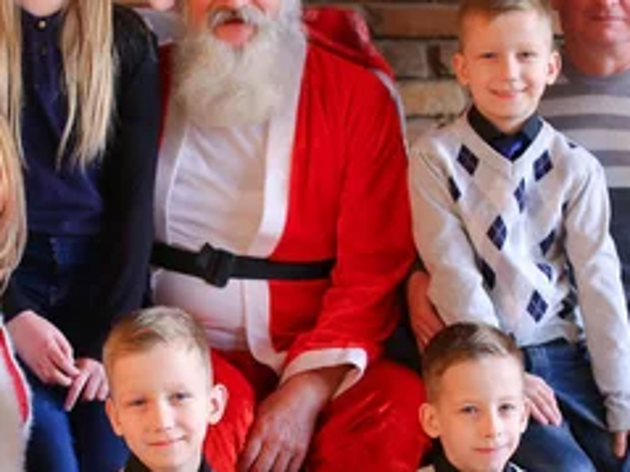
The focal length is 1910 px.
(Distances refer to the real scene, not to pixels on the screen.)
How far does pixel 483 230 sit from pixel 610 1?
60 centimetres

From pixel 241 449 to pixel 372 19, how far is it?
1550mm

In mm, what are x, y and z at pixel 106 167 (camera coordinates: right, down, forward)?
(-379, -125, 3474)

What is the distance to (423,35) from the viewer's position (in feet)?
15.0

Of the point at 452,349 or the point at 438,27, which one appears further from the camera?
the point at 438,27

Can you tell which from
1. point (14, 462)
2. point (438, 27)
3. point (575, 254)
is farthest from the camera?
point (438, 27)

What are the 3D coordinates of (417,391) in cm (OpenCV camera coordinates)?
(18, 28, 339)

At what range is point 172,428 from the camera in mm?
2835

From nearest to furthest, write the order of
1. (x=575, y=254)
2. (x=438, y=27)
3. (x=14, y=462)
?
(x=14, y=462)
(x=575, y=254)
(x=438, y=27)

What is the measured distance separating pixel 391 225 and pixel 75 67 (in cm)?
65

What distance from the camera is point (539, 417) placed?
11.1 feet

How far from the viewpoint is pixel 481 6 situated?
3.40m

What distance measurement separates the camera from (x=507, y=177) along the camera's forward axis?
136 inches

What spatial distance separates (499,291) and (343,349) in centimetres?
30

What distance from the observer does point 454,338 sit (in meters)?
3.06

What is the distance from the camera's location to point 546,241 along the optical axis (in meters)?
3.48

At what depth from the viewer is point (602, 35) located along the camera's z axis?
379 cm

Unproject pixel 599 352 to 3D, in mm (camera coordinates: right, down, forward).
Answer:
(510, 209, 3473)

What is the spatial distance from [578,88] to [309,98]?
57cm

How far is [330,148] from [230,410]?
0.55 meters

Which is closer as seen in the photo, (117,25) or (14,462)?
(14,462)

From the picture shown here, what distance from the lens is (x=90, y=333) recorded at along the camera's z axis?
3407 millimetres
